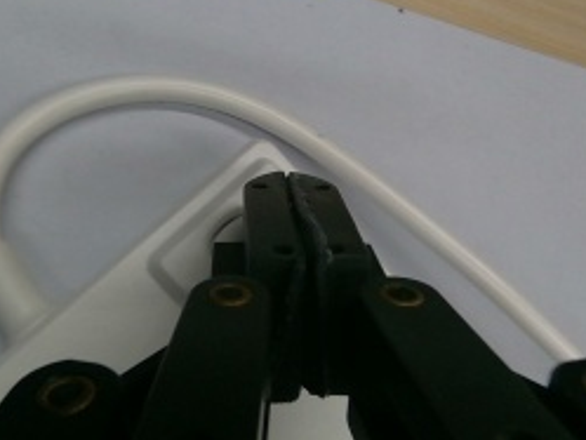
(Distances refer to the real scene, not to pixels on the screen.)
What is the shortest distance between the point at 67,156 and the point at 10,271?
3.4 cm

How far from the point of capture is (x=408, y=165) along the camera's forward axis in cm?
16.9

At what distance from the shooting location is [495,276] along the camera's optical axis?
143 millimetres

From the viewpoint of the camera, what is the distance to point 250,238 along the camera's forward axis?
84 millimetres

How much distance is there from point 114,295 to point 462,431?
0.222 ft

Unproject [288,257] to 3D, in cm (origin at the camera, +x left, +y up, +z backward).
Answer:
(0.1, -0.6, -8.0)

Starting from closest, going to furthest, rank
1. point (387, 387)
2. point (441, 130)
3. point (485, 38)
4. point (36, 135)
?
point (387, 387)
point (36, 135)
point (441, 130)
point (485, 38)

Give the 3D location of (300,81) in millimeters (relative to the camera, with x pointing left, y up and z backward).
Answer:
(-2, 43, -159)

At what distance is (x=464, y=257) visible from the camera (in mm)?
143

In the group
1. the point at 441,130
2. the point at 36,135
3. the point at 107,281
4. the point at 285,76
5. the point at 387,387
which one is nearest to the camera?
the point at 387,387

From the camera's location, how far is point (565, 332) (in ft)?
0.583

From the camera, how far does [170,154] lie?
13.4 cm

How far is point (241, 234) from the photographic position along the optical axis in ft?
0.342

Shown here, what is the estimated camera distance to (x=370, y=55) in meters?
0.175

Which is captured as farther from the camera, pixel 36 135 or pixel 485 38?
pixel 485 38

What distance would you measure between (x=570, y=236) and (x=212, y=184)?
14.4cm

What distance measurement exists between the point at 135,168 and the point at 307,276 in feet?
0.218

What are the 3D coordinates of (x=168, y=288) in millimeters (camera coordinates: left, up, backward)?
(25, -14, -100)

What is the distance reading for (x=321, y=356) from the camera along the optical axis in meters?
0.081

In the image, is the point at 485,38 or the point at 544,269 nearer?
the point at 544,269

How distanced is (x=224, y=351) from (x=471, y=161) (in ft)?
0.468

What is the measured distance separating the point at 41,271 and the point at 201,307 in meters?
0.063

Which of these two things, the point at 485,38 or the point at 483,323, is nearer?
the point at 483,323
